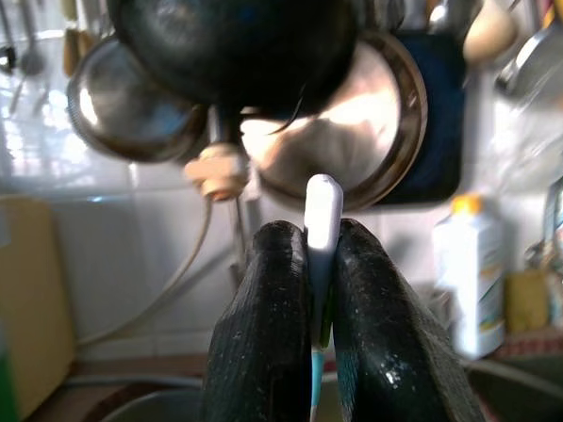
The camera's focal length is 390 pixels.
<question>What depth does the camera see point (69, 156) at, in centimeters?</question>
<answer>About 57 centimeters.</answer>
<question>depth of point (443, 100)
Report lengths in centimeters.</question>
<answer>About 52 centimeters.</answer>
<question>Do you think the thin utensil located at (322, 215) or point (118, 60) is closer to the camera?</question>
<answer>The thin utensil located at (322, 215).</answer>
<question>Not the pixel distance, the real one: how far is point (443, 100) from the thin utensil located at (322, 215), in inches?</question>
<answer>About 20 inches.</answer>
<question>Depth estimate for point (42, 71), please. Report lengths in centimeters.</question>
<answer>About 55 centimeters.</answer>
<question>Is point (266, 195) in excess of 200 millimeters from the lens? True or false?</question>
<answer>True.</answer>
